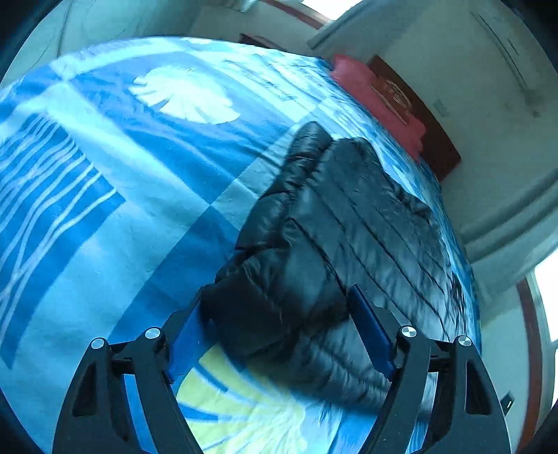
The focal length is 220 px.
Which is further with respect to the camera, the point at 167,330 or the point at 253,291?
the point at 253,291

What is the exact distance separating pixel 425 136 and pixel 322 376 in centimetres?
190.7

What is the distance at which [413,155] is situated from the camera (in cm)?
116.5

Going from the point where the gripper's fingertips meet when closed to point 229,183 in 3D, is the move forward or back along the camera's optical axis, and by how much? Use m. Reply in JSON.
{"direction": "forward", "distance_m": 0.037}

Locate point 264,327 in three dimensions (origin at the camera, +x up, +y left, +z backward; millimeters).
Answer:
(-45, 9, -96)

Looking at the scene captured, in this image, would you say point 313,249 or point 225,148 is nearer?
point 313,249

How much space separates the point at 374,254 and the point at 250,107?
23.8 cm

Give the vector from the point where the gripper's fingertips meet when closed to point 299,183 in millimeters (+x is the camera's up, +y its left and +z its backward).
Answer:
(72, -13, -24)

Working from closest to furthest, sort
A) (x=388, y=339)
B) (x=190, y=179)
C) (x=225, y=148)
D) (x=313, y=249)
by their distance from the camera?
(x=388, y=339) → (x=313, y=249) → (x=190, y=179) → (x=225, y=148)

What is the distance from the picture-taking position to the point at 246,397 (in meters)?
0.10

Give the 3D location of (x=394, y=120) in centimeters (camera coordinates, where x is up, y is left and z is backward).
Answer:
(71.5, -71.4, -108.1)

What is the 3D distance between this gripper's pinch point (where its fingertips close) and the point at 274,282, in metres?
0.04

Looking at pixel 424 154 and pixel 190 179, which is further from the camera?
pixel 424 154

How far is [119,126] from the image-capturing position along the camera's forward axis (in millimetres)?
122

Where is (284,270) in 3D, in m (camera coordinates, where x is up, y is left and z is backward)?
(-0.017, -0.001, -0.099)

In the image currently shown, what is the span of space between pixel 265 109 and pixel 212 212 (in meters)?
0.21

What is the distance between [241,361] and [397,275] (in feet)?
0.41

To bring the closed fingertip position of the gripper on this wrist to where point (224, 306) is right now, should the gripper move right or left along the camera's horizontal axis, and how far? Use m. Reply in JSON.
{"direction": "left", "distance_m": 0.029}

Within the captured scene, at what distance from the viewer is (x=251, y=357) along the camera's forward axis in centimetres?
11.0

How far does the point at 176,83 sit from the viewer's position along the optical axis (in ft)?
0.61

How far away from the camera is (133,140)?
0.13 m

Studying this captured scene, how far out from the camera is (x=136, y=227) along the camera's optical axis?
0.11 meters

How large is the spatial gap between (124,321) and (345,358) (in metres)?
0.12

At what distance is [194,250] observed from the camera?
12.8 centimetres

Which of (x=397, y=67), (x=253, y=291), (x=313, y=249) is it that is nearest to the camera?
(x=253, y=291)

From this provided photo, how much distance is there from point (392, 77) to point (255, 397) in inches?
74.61

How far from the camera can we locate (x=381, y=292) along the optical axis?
0.13m
